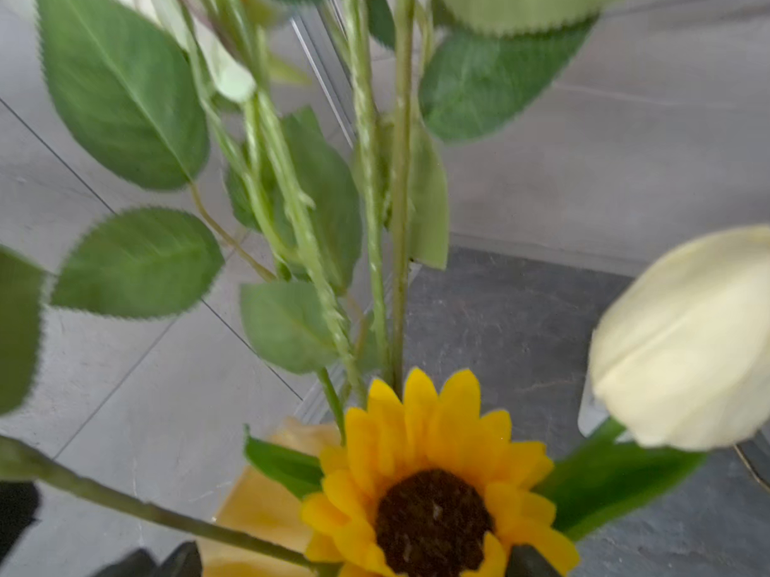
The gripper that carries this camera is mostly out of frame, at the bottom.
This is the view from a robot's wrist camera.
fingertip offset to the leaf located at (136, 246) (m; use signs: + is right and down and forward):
[-0.070, -0.048, +0.063]
